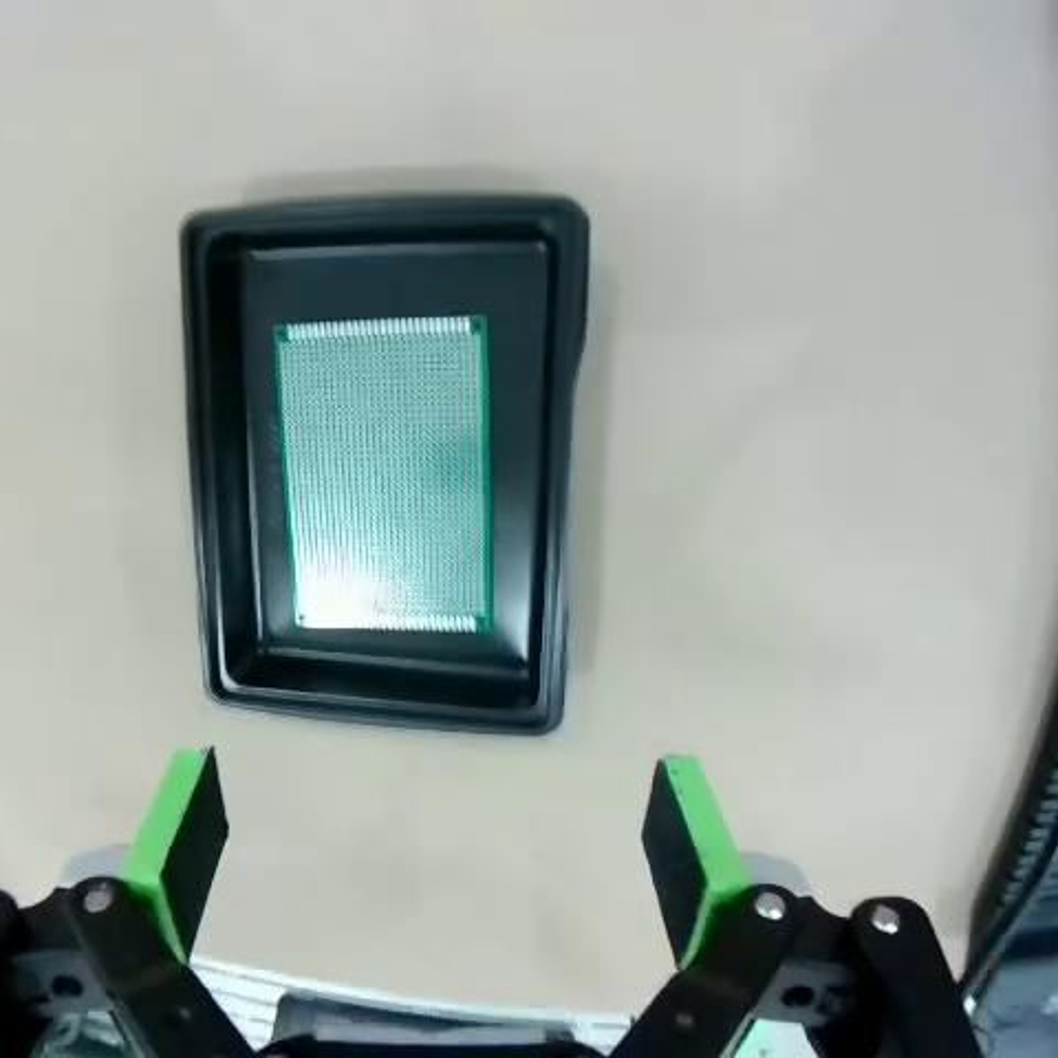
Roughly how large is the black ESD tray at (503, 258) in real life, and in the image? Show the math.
Actual size ≈ 18.8 cm
Edge pixels: (384, 199), (384, 721)
Size in the image = 721 - 199 = 522 px
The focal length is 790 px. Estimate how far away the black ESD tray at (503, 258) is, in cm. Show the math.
Depth = focal length · actual size / size in the image = 790 · 18.8 / 522 = 28.5 cm
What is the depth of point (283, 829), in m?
0.358
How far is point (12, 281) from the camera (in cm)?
30.2
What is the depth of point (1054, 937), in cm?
26.4
